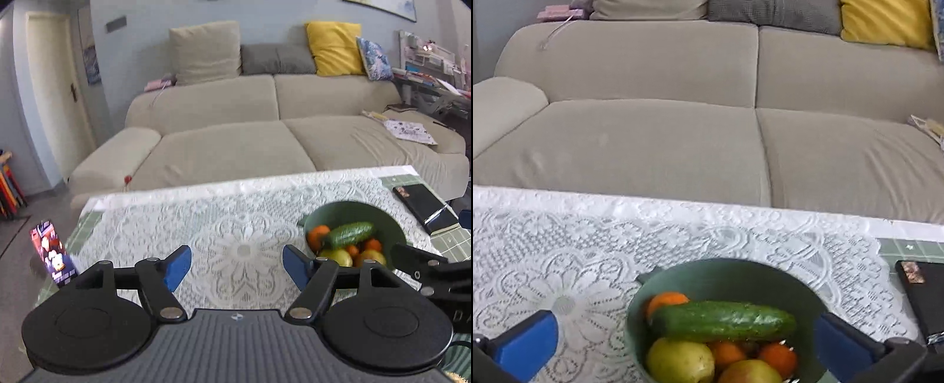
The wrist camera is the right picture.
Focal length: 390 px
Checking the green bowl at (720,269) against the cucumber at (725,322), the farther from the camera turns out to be the green bowl.
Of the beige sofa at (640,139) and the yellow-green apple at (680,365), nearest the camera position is the yellow-green apple.
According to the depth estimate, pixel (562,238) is 590 millimetres from the camera.
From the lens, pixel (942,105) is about 1293 millimetres away.
